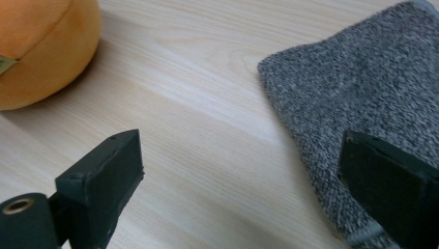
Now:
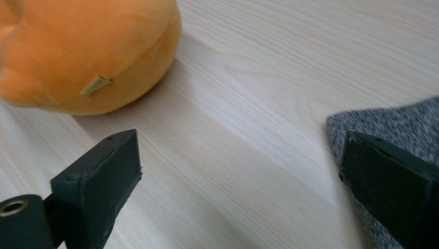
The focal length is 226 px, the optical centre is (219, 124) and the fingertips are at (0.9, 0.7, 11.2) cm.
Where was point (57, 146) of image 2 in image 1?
out of view
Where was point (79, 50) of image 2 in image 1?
out of view
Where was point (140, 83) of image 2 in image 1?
[59, 63]
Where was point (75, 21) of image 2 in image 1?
out of view
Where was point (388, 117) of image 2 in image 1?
[310, 51]
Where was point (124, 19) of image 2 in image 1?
out of view
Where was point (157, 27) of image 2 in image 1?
[60, 0]
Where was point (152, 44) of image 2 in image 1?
[56, 17]
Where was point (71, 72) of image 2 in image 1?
out of view
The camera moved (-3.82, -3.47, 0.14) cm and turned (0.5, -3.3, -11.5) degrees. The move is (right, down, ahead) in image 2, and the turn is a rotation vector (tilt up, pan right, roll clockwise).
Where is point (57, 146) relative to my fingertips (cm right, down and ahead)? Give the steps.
Same point in image 1: out of view, so can't triangulate
Estimated depth ≈ 19.2 cm
Right of the camera = (x − centre x) × depth ÷ focal length = (57 − 219) × 19.2 ÷ 226 = -13.8 cm
Down from the camera = (y − centre y) × depth ÷ focal length = (146 − 124) × 19.2 ÷ 226 = 1.9 cm
From the fingertips = (right, down, depth) − fingertips = (-13.8, 1.9, 19.2) − (0.9, 0.7, 11.2) = (-14.7, 1.2, 8.0) cm
Between the fingers? no
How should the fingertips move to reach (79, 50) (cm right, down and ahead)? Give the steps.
Same point in image 1: out of view, so can't triangulate
Estimated depth ≈ 14.0 cm
Right of the camera = (x − centre x) × depth ÷ focal length = (79 − 219) × 14.0 ÷ 226 = -8.7 cm
Down from the camera = (y − centre y) × depth ÷ focal length = (50 − 124) × 14.0 ÷ 226 = -4.6 cm
From the fingertips = (right, down, depth) − fingertips = (-8.7, -4.6, 14.0) − (0.9, 0.7, 11.2) = (-9.6, -5.3, 2.8) cm
Between the fingers? no
